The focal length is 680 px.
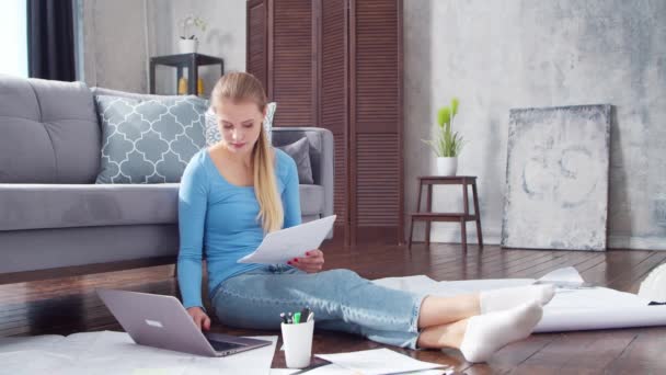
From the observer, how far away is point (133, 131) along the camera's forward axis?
2.69 m

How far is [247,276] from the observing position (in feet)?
5.80

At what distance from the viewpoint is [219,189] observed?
184 cm

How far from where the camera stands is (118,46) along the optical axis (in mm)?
5645

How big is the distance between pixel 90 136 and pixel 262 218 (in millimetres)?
1179

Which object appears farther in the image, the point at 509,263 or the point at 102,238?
the point at 509,263

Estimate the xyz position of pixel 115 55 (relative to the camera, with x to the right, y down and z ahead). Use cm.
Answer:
(-181, -110, 561)

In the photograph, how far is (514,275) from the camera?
2988 mm

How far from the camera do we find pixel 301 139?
3.00 m

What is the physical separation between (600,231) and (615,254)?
0.32 meters

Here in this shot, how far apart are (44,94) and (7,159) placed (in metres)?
0.36

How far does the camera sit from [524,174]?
177 inches

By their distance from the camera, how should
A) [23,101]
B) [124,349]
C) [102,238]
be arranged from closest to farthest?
[124,349]
[102,238]
[23,101]

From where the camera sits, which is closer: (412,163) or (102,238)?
(102,238)

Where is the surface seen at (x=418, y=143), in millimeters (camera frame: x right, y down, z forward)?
(631, -326, 4953)

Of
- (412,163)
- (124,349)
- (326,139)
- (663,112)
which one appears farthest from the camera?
(412,163)

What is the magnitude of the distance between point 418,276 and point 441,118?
1.90 meters

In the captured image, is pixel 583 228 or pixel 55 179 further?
pixel 583 228

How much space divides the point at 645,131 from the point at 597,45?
628mm

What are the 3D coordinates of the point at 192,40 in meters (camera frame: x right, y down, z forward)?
(-1.15, -1.20, 5.52)

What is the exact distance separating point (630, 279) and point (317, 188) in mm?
1372

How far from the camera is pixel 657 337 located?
1741mm

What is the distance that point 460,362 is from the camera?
1.46 meters
